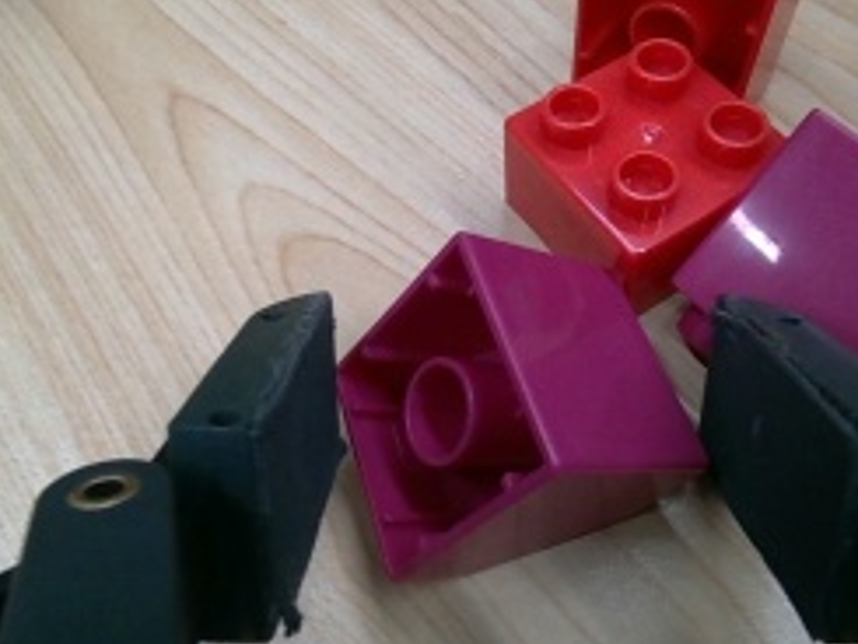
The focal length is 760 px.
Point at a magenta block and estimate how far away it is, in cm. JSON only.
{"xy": [485, 425], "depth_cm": 8.9}
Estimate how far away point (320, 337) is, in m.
0.087
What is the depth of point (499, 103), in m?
0.143
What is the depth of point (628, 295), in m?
0.110
